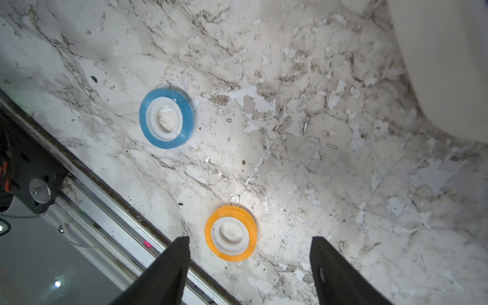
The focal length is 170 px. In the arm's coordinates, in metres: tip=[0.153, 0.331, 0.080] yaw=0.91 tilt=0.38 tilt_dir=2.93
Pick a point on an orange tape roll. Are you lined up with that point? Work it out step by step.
Orange tape roll: pixel (230, 233)
Going straight down, the gripper lands at: (259, 197)
Offset right in the picture ≈ -0.029 m
Offset up in the picture ≈ -0.040 m
Picture right, in the arm's axes = (cos(yaw), sin(yaw)) = (cos(0.91), sin(0.91)) = (0.614, 0.790)
Picture up, in the arm's axes = (-sin(yaw), cos(yaw)) = (-0.790, 0.614)
Move = offset right × picture right + offset up × picture up = -0.029 × (0.614, 0.790) + (-0.040) × (-0.790, 0.614) = (0.014, -0.047) m
Target = tip + move = (0.153, 0.331) + (0.014, -0.047) = (0.167, 0.284) m
Length of the move = √(0.014² + (-0.047)²) = 0.049 m
Lined up (within 0.02 m)? 0.049 ≥ 0.02, so no
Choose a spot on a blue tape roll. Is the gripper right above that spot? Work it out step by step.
Blue tape roll: pixel (166, 118)
Going straight down, the gripper lands at: (259, 197)
Offset right in the picture ≈ -0.093 m
Offset up in the picture ≈ 0.071 m
Picture right, in the arm's axes = (cos(yaw), sin(yaw)) = (cos(0.91), sin(0.91)) = (0.614, 0.790)
Picture up, in the arm's axes = (-sin(yaw), cos(yaw)) = (-0.790, 0.614)
Move = offset right × picture right + offset up × picture up = -0.093 × (0.614, 0.790) + 0.071 × (-0.790, 0.614) = (-0.113, -0.030) m
Target = tip + move = (0.153, 0.331) + (-0.113, -0.030) = (0.040, 0.301) m
Length of the move = √((-0.113)² + (-0.030)²) = 0.117 m
Lined up (within 0.02 m)? 0.117 ≥ 0.02, so no
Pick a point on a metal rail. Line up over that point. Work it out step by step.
Metal rail: pixel (105, 190)
Going straight down, the gripper lands at: (259, 197)
Offset right in the picture ≈ -0.180 m
Offset up in the picture ≈ -0.006 m, after correcting for the viewing angle (in raw pixels, the point is above the landing spot)
Picture right, in the arm's axes = (cos(yaw), sin(yaw)) = (cos(0.91), sin(0.91)) = (0.614, 0.790)
Picture up, in the arm's axes = (-sin(yaw), cos(yaw)) = (-0.790, 0.614)
Move = offset right × picture right + offset up × picture up = -0.180 × (0.614, 0.790) + (-0.006) × (-0.790, 0.614) = (-0.106, -0.146) m
Target = tip + move = (0.153, 0.331) + (-0.106, -0.146) = (0.047, 0.185) m
Length of the move = √((-0.106)² + (-0.146)²) = 0.180 m
Already lined up (within 0.02 m)? 0.180 ≥ 0.02, so no
